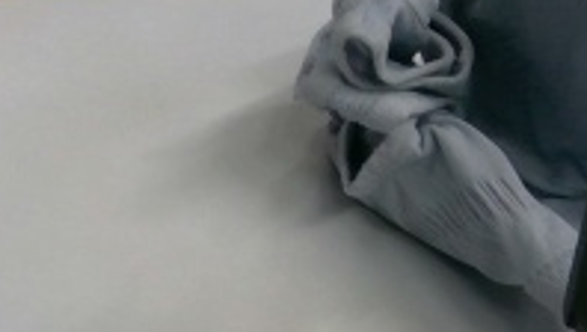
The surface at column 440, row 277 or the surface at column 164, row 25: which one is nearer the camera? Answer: surface at column 440, row 277
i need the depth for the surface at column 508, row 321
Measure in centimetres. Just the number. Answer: 32.6
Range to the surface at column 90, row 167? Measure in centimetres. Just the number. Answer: 31.7
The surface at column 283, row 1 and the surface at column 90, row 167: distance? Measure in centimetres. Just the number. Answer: 25.0
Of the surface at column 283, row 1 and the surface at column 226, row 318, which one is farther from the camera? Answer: surface at column 283, row 1
